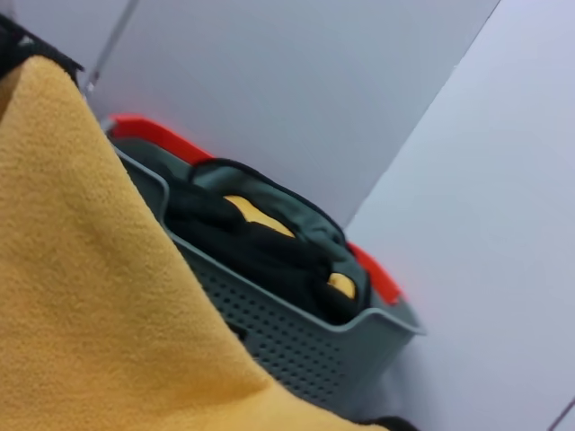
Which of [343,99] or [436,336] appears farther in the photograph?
[343,99]

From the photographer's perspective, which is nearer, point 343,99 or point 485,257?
point 485,257

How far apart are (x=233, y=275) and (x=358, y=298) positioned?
0.578 ft

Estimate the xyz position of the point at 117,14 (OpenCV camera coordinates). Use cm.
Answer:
(-19.4, -22.4, 60.5)

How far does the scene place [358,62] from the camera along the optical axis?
27.70 inches

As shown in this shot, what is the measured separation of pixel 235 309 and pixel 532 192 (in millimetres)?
335

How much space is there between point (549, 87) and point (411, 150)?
196 millimetres

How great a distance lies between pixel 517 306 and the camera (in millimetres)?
537

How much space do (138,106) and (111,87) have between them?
1.41 inches

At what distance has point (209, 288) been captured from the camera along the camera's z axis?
46.5cm

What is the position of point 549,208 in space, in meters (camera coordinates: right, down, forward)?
(0.256, -0.009, 0.551)

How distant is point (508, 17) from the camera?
70.2 centimetres

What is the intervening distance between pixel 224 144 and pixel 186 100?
2.83 inches

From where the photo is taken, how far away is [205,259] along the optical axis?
45.1 centimetres

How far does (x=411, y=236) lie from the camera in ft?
2.272

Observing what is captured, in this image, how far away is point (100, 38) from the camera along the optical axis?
2.002ft

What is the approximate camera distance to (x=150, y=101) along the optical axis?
0.651 metres

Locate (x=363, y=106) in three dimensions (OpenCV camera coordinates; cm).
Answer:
(9.3, -14.9, 72.9)

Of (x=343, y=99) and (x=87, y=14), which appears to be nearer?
(x=87, y=14)

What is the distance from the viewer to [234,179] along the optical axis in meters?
0.676

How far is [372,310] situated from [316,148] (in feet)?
1.017
